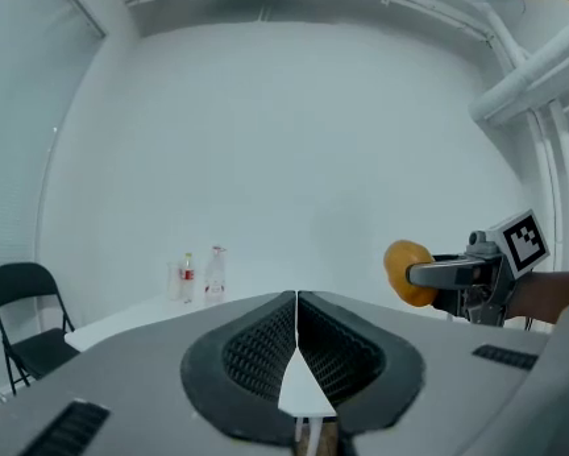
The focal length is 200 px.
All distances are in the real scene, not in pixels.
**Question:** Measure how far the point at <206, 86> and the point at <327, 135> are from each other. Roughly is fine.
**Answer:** 34 in

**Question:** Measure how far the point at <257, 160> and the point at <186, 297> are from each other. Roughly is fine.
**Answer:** 32 in

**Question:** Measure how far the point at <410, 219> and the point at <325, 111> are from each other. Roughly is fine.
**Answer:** 31 in

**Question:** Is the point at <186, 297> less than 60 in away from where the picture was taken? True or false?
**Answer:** True

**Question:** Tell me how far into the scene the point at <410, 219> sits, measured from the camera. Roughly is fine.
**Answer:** 38 in

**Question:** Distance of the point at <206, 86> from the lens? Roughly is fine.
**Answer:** 41 in

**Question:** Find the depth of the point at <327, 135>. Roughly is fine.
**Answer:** 39 in

